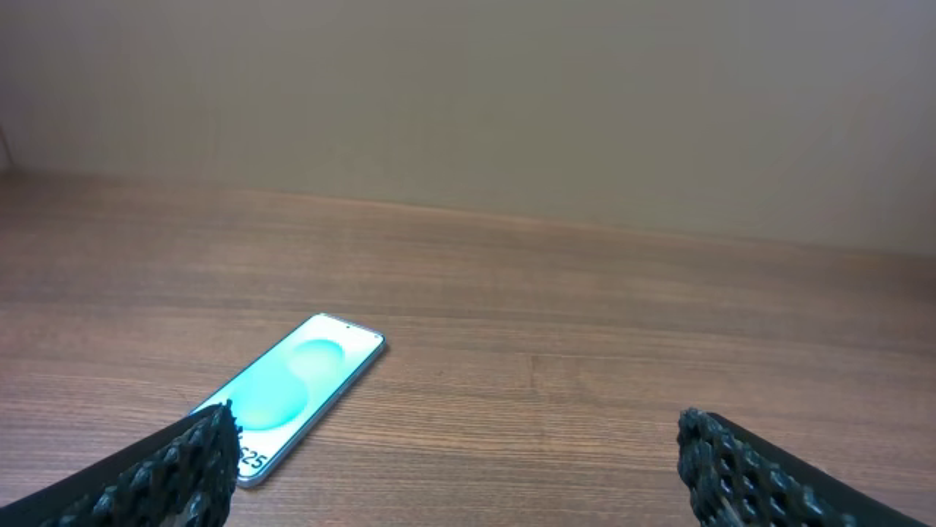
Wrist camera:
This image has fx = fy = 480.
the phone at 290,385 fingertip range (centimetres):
25.9
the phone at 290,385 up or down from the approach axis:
down
